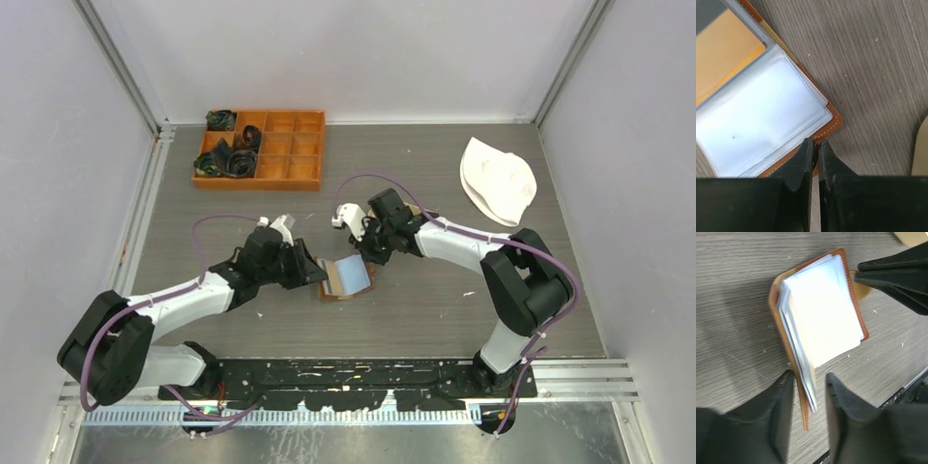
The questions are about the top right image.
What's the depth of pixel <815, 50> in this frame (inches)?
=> 6.3 inches
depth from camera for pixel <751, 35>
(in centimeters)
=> 13.4 centimeters
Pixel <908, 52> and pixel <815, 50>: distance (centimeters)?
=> 7.2 centimeters
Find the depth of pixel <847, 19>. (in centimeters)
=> 15.5 centimeters
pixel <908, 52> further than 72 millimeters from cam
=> yes
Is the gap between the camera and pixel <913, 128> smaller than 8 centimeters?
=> no
